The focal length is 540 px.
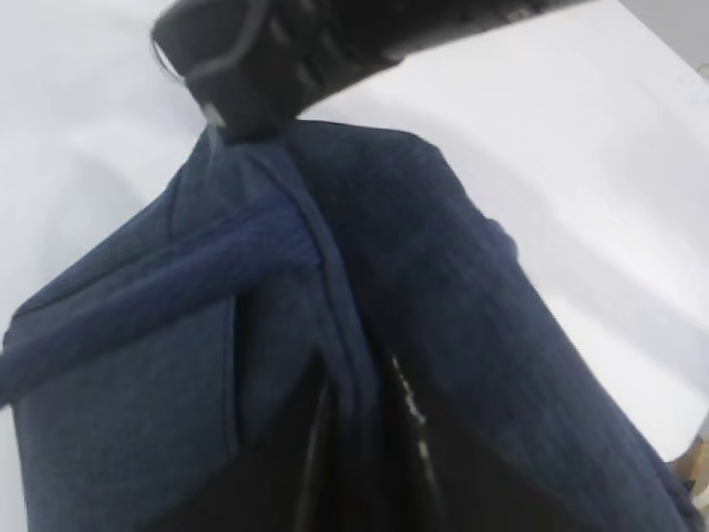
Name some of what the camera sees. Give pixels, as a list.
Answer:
- fabric (352, 367)

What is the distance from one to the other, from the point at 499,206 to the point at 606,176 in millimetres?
118

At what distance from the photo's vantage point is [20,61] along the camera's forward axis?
330 mm

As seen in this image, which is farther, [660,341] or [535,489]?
[660,341]

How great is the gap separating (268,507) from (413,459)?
0.023 metres

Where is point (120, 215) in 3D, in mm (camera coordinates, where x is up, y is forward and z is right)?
(18, 302, -129)

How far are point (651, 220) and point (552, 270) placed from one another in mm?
123

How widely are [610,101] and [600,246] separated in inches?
6.46

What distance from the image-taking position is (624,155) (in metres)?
0.468

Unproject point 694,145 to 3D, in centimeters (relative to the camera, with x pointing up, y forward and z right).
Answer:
(9.4, 50.6, 31.2)

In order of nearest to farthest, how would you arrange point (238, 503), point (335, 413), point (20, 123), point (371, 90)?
point (238, 503), point (335, 413), point (20, 123), point (371, 90)

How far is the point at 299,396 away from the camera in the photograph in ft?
0.311

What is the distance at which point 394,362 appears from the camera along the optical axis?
108 millimetres

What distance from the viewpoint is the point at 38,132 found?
1.020 feet

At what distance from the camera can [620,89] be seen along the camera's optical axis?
510mm

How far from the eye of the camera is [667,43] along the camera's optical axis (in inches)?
23.15

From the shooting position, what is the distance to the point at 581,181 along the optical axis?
436 mm

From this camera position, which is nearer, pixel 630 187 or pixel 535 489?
pixel 535 489
